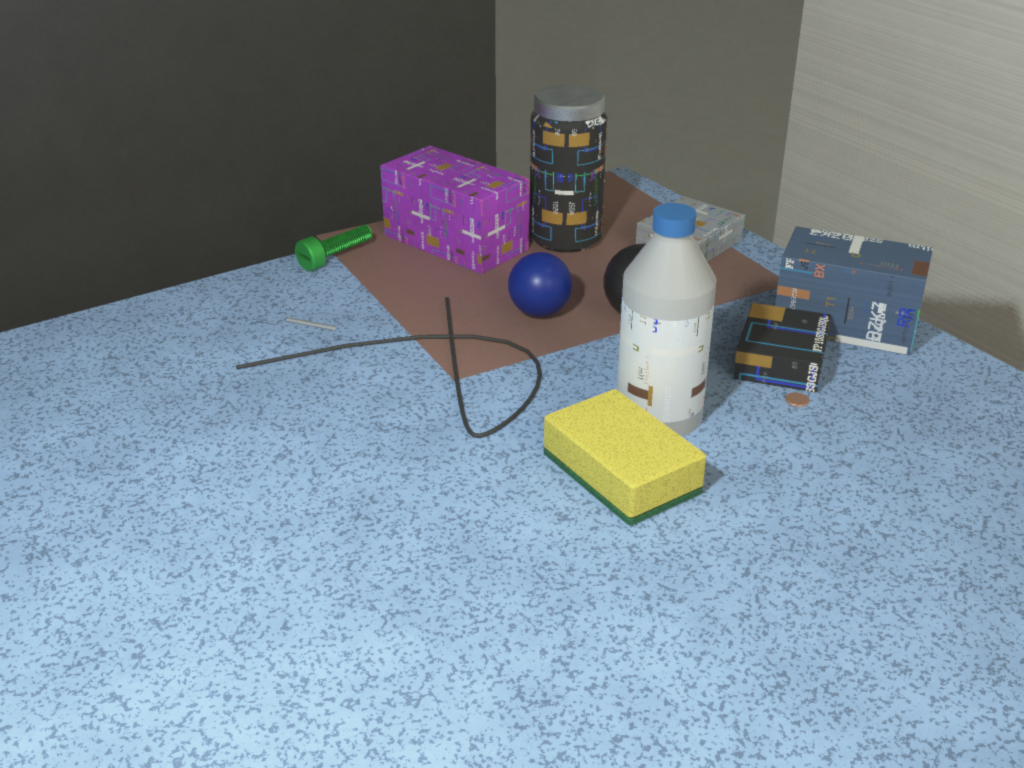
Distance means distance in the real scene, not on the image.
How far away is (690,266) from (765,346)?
15.5 cm

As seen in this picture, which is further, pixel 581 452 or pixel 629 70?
pixel 629 70

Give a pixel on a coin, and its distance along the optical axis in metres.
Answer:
(797, 399), 0.942 metres

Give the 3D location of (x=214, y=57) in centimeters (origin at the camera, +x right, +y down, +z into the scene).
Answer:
(-33.0, -36.2, 132.6)

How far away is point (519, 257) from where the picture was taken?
1.16 metres

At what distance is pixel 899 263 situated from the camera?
0.99 metres

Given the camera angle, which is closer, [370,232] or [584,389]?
[584,389]

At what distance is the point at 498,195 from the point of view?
3.620ft

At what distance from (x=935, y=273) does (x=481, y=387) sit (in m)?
0.66

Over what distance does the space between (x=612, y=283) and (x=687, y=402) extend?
6.84 inches

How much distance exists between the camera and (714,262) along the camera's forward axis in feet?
3.77

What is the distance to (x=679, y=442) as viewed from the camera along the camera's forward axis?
0.84m

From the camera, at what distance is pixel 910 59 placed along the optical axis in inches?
51.53

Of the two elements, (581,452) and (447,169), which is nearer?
(581,452)

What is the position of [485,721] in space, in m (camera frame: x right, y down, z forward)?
(-0.015, 0.189, 0.669)

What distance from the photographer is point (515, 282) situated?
1030 mm

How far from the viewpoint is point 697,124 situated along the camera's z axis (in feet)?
11.93

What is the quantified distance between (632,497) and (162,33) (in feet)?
2.63
